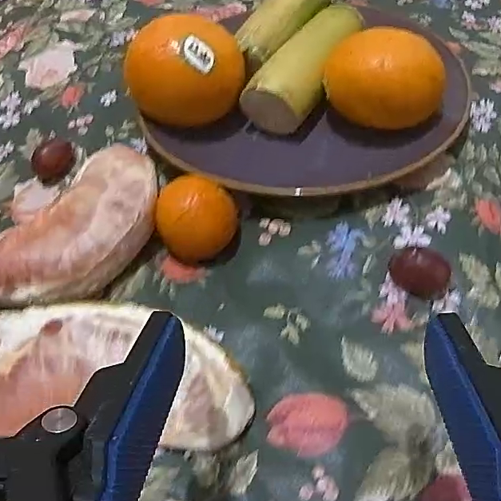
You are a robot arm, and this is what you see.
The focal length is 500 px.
Query: If paint floods the photo upward from the bottom, does the dark red fruit @ (418, 269) stay clear of it longer than the pomelo segment? Format: JSON
Result: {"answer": "yes"}
Query: If an object at the centre and the pomelo segment were listed from left to right, would the pomelo segment be listed before or after the centre object? Format: JSON
Result: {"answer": "before"}
Query: If air were blown at the pomelo segment from the outside inward toward the photo's middle, which way would the pomelo segment be pushed, left or right? Format: JSON
Result: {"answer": "right"}
